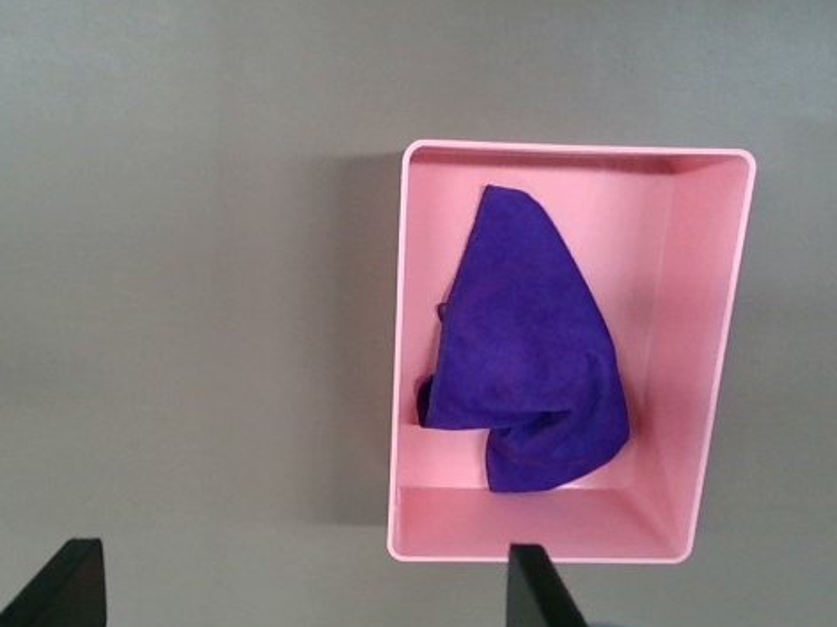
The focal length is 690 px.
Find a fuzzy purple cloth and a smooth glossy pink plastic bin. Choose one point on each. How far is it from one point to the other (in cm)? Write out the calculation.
Fuzzy purple cloth: pixel (525, 372), depth ≈ 55.4 cm
Smooth glossy pink plastic bin: pixel (648, 218), depth ≈ 56.7 cm
Difference in the image plane ≈ 16.5 cm
Depth difference = 56.7 - 55.4 = 1.3 cm
Straight-line distance = sqrt(difference in the image plane^2 + depth difference^2) = sqrt(16.5^2 + 1.3^2) = 16.6 cm
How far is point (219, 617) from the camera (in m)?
0.66
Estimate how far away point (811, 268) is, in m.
0.58
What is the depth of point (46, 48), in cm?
53.1
